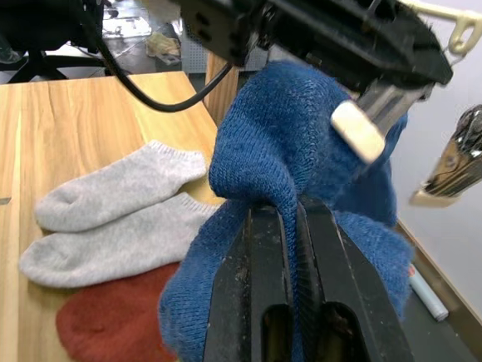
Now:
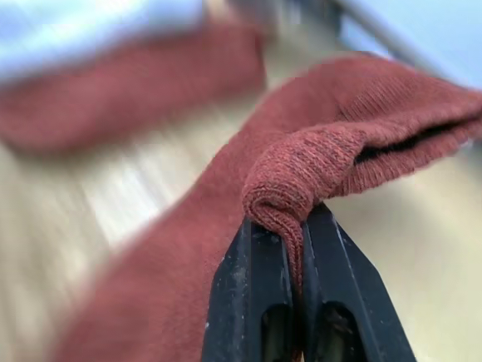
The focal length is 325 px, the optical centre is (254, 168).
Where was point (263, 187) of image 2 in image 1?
moved
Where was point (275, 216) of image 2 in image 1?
moved
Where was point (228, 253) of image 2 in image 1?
on the gripper
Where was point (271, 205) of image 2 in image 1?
moved
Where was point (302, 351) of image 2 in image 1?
on the gripper
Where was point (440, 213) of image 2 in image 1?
out of view
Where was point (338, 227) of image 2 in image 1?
on the gripper
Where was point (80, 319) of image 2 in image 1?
out of view
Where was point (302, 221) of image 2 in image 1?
on the gripper
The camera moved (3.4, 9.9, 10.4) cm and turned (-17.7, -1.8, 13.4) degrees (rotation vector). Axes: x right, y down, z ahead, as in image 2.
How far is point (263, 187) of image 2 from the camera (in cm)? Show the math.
Same point in image 1: it moved, so can't triangulate
Estimated depth: about 7.0 cm
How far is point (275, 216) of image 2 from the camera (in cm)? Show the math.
Same point in image 1: it moved, so can't triangulate
Estimated depth: about 7.0 cm
